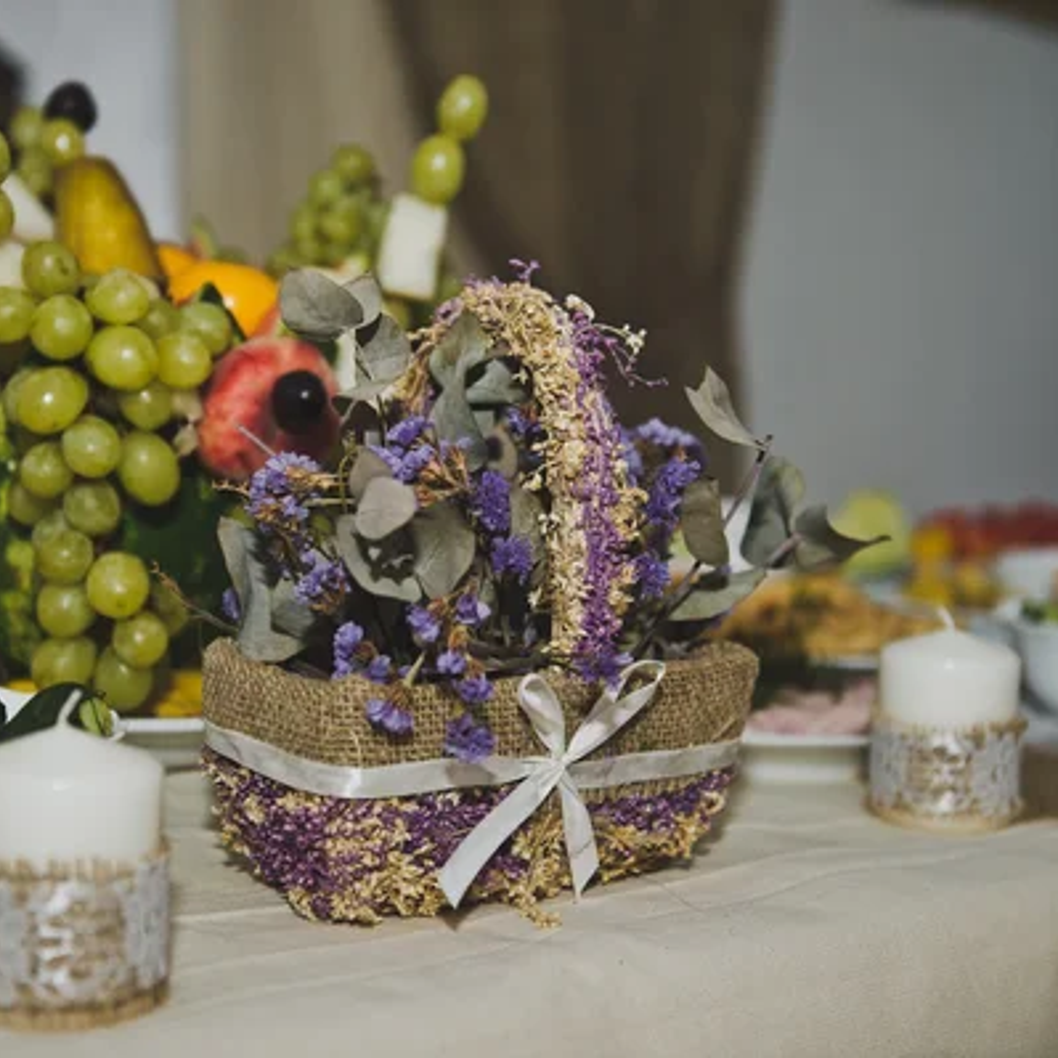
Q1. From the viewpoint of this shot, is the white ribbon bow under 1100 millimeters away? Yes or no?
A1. yes

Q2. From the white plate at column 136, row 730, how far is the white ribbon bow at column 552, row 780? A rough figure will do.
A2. ~232 millimeters

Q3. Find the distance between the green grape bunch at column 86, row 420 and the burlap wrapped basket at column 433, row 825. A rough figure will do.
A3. ~250 millimeters

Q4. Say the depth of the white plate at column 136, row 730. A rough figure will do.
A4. ~976 millimeters

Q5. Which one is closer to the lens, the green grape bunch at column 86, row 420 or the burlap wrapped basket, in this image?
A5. the burlap wrapped basket

